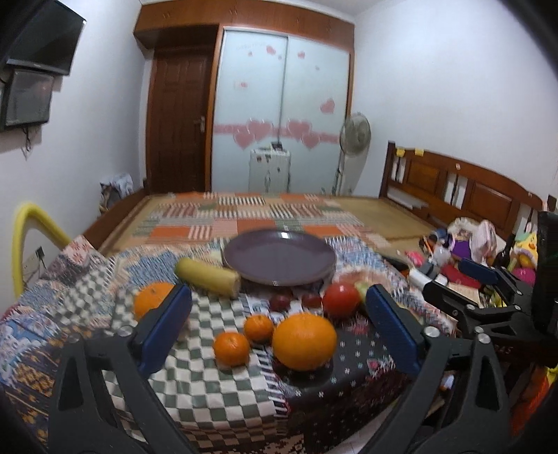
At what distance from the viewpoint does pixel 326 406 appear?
0.155 meters

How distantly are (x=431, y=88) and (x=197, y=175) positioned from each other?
2.763 metres

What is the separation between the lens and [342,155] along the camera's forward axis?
203.5cm

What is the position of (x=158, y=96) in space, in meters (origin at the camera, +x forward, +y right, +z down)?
(2.089, -1.578, -1.672)

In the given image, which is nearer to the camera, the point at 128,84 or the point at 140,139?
the point at 128,84

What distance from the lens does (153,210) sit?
3.460 feet

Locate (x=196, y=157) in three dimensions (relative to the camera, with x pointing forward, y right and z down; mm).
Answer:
(2547, -1077, -882)

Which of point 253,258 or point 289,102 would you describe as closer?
point 253,258

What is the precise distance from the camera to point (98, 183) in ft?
4.471

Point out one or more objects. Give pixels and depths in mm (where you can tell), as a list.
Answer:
- yellow tube (28, 212)
- patchwork cover (262, 213): 1135 mm
- corn cob (209, 279): 279 mm
- tomato (340, 304): 240 mm
- purple plate (279, 258): 378 mm

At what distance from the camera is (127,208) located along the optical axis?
942mm

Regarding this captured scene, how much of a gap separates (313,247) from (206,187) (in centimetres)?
198.0

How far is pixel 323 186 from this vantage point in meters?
2.482

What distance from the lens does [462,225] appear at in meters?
0.843

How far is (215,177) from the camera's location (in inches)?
85.79

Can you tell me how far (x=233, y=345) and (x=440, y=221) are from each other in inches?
60.26

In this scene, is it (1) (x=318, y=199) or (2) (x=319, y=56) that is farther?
(2) (x=319, y=56)

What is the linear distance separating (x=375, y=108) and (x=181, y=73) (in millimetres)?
2387
